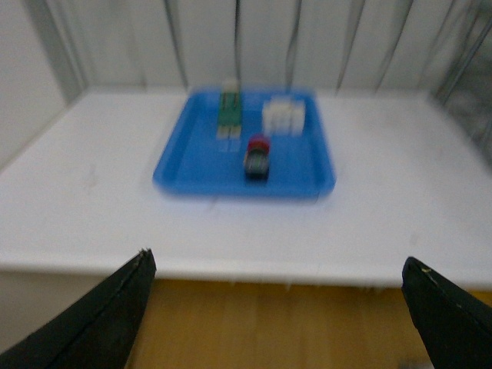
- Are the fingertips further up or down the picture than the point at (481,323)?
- up
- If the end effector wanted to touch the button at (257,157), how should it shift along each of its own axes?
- right: 0.9 cm, down: 12.4 cm, forward: 35.4 cm
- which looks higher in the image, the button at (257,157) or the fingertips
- the button at (257,157)
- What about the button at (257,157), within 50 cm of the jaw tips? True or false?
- true
